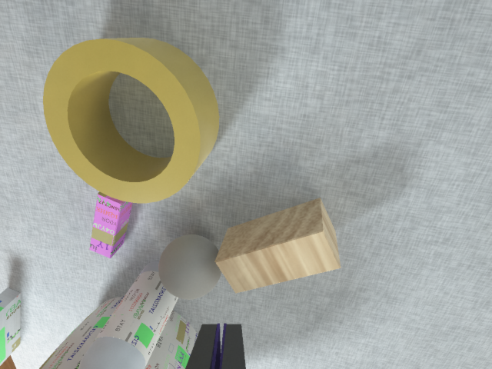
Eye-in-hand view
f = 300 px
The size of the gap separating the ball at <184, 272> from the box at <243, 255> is 0.9cm.
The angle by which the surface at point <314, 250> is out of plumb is 90 degrees.
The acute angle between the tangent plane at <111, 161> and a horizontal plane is 90 degrees.
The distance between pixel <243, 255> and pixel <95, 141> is 14.3cm.
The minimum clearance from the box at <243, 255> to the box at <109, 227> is 9.3cm.
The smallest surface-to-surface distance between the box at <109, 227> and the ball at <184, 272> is 4.8cm.
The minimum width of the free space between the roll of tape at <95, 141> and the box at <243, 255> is 6.5cm.
